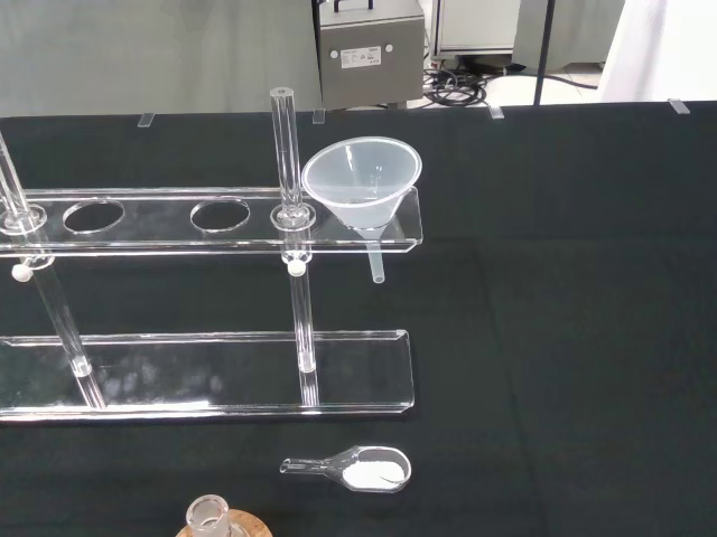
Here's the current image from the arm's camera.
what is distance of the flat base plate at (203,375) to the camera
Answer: 25.4 in
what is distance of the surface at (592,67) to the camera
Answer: 78.8 in
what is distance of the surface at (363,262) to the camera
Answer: 30.4 in
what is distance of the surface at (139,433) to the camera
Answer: 23.5 in
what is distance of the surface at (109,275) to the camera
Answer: 29.6 in
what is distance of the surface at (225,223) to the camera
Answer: 21.4 in
